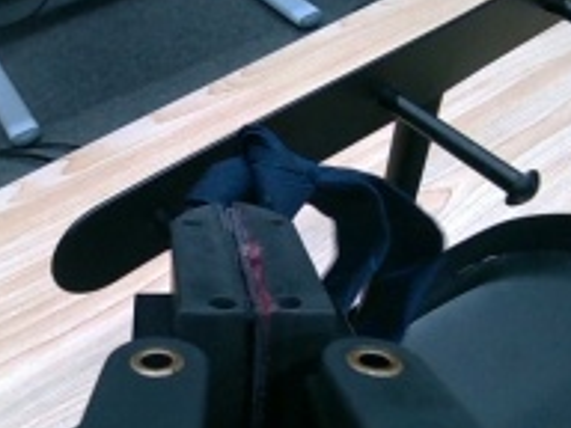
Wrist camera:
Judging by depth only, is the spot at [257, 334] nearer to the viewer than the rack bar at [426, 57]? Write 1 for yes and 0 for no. 1
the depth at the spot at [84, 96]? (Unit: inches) about 57.2 in
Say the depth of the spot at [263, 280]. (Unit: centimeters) about 8.8 cm
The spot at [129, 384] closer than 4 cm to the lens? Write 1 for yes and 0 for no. 0
